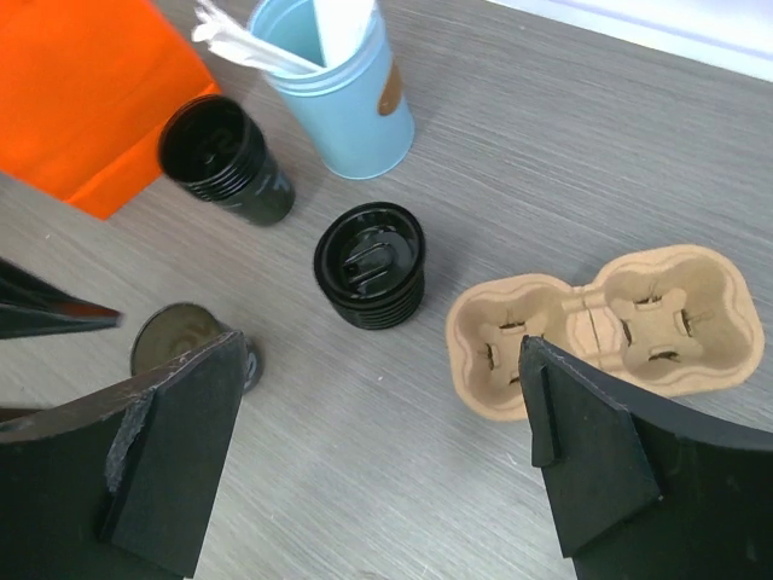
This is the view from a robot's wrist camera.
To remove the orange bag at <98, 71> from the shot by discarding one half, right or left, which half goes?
Left.
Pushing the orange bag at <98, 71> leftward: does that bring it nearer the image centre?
No.
